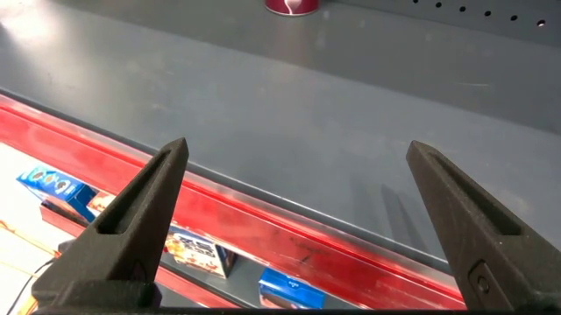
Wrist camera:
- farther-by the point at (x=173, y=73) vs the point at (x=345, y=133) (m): 0.038
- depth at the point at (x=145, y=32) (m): 0.266
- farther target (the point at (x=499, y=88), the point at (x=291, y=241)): point at (x=499, y=88)
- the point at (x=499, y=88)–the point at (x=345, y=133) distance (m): 0.137
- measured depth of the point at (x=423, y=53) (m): 0.251
